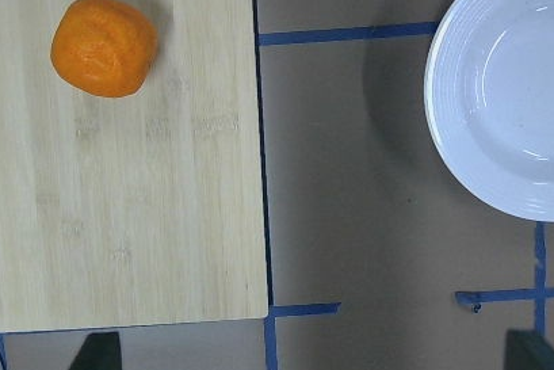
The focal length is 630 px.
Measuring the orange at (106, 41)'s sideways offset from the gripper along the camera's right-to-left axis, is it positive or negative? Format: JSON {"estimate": "positive"}
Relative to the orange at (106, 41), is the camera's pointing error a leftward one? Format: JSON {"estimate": "no"}
